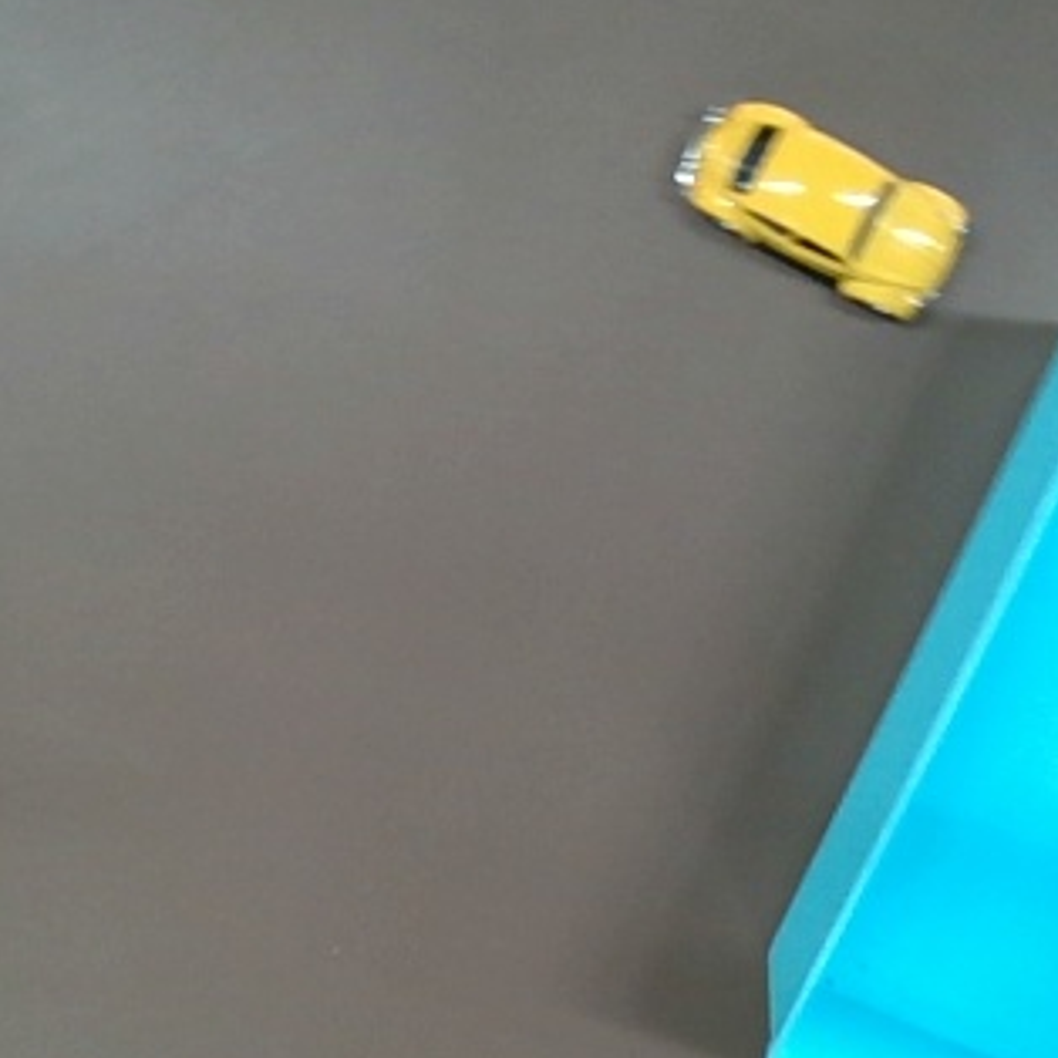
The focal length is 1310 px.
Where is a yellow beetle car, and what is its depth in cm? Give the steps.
Position in the image: (773, 180)
Endpoints: (694, 139), (948, 272)
Apparent size = √((948 - 694)² + (272 - 139)²) = 287 px
Real size ≈ 11.1 cm
Depth = focal length × real size / apparent size = 1310 × 11.1 / 287 = 50.7 cm
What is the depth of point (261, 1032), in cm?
62.4
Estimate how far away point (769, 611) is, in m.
0.554
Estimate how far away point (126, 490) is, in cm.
57.0
